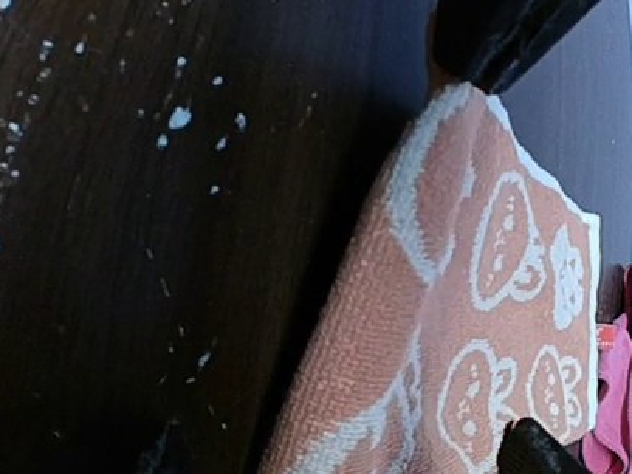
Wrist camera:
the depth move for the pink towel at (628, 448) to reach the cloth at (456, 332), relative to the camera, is closer
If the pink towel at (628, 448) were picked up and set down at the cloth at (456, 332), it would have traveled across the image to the left.
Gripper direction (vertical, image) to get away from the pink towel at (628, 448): up.
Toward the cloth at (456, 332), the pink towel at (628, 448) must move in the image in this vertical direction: up.
